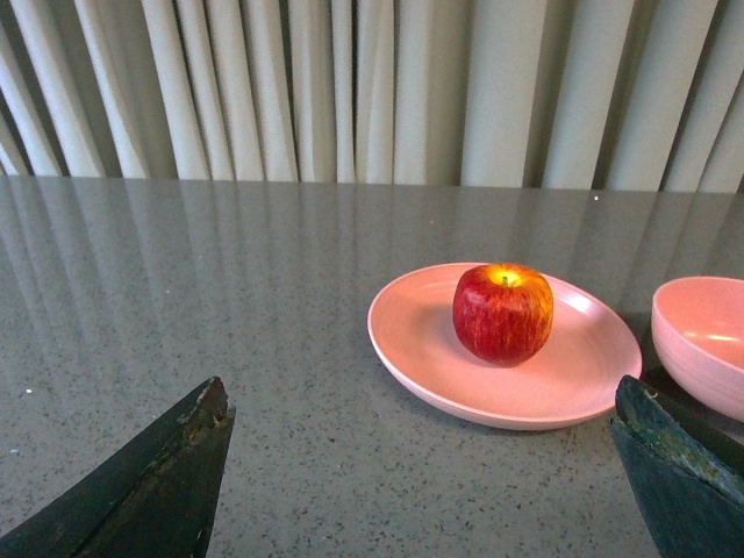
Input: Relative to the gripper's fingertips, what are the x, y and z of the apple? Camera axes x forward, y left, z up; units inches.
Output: 7.9, -3.0, 0.4
